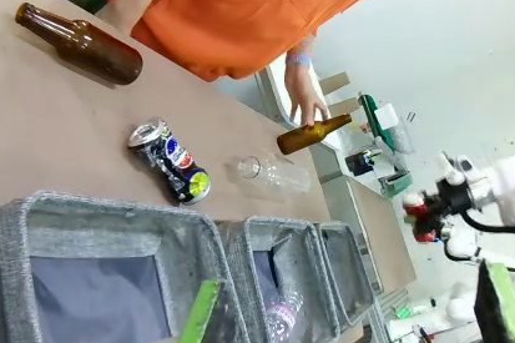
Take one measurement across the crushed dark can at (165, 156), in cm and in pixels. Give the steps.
Real size ≈ 13.2 cm
Opposite edges: (138, 126), (203, 197)
Size in the image = √((203 - 138)² + (197 - 126)²) = 96 px
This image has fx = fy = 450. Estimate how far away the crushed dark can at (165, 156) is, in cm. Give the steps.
Depth = focal length × real size / size in the image = 450 × 13.2 / 96 = 61.9 cm
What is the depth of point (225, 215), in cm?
75.4
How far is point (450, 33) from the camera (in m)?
3.484
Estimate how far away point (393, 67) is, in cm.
380.9
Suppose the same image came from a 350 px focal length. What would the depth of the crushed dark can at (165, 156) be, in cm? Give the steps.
Depth = focal length × real size / size in the image = 350 × 13.2 / 96 = 48.1 cm
